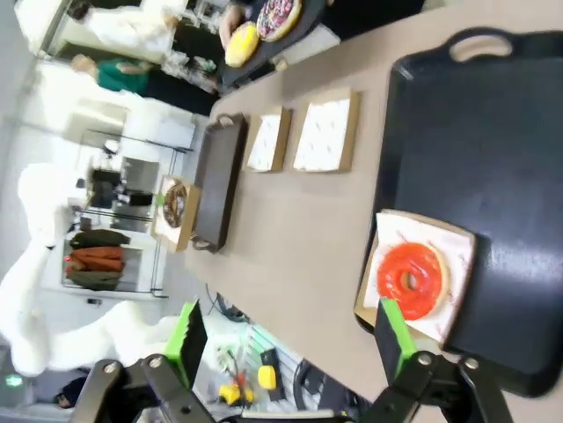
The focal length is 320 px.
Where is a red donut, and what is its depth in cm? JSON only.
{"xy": [419, 295], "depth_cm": 32.9}
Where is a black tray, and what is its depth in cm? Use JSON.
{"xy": [471, 152], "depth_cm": 32.7}
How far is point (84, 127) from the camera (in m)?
3.204
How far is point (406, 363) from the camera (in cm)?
8.8
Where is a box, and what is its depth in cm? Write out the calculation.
Pixel: (262, 138)
Endpoints: (262, 171), (272, 109)
Apparent size = √((272 − 262)² + (171 − 109)²) = 63 px
True size ≈ 14.6 cm
Distance from the camera = focal length × true size ÷ apparent size = 320 × 14.6 ÷ 63 = 74.2 cm
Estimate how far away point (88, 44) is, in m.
3.088
